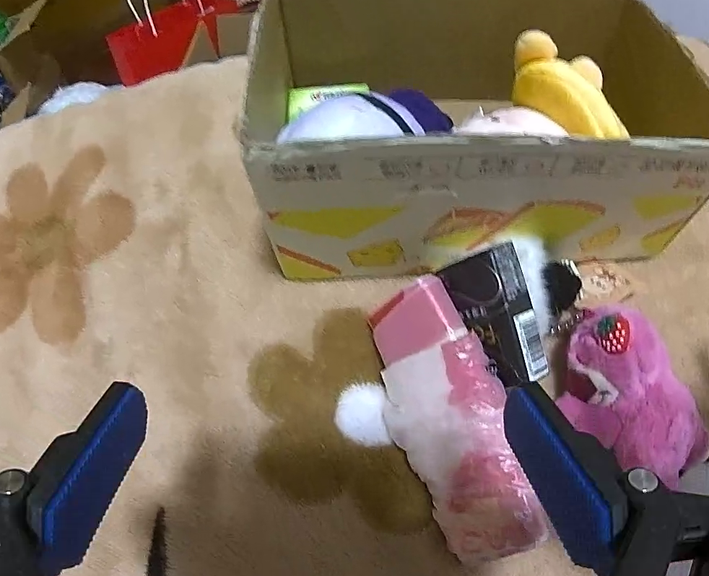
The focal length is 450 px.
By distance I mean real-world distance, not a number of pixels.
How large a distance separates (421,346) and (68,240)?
0.751ft

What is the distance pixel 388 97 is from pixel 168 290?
16.1 centimetres

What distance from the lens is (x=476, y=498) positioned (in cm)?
16.9

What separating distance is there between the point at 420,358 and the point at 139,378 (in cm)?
14.4

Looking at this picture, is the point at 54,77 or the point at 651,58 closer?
the point at 651,58

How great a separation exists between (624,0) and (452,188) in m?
0.207

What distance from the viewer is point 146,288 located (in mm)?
234

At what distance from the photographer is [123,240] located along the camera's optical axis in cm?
24.7

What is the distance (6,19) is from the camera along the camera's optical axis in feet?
2.045

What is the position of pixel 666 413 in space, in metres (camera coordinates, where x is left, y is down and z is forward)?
(-0.145, 0.060, 0.164)

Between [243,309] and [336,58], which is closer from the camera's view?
[243,309]

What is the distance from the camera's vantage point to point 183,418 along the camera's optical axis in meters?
0.206

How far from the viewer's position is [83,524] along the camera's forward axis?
67 millimetres

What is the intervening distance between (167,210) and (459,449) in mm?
214

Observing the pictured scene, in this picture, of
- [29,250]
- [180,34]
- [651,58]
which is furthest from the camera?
[180,34]

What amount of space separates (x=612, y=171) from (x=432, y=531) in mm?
180

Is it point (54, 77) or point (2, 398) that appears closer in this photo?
point (2, 398)

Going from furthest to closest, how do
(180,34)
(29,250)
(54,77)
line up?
(54,77)
(180,34)
(29,250)

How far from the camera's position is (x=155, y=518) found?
0.183 meters

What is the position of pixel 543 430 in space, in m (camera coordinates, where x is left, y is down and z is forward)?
(-0.043, 0.032, 0.091)

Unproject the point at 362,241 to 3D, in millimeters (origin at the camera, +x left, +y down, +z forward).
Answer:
(-4, -22, 207)

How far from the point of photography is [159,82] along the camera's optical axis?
1.032ft

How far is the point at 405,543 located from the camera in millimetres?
184
